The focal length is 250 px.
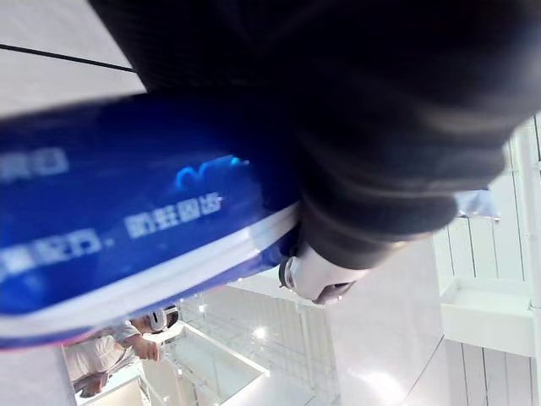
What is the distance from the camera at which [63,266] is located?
61 mm

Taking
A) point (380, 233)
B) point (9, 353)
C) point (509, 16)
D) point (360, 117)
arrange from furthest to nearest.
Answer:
point (9, 353)
point (380, 233)
point (360, 117)
point (509, 16)

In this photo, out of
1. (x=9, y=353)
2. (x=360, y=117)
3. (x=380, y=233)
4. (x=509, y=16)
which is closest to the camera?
(x=509, y=16)

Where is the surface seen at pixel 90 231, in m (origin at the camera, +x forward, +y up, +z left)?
(0.062, -0.005, 0.045)

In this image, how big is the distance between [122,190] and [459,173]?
8.5 centimetres

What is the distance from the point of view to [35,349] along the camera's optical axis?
0.295 m

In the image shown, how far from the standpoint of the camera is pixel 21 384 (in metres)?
0.283

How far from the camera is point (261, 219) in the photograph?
0.085 metres

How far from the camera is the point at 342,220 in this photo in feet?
0.260

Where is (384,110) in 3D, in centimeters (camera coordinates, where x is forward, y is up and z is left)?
(5.7, 2.2, -2.4)

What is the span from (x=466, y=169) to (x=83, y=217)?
0.095 m

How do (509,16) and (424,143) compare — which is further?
(424,143)

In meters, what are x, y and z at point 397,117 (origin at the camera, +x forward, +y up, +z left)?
(0.058, 0.021, -0.027)

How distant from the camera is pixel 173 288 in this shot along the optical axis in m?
0.079

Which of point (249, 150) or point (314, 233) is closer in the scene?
point (249, 150)

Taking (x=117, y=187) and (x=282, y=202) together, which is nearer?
(x=117, y=187)

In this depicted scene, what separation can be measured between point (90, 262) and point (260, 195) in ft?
0.156

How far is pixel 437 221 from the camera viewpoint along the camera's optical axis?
7.7 centimetres

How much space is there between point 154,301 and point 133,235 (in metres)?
0.022

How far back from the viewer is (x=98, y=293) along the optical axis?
0.065 meters

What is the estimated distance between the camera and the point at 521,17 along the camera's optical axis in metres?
0.039
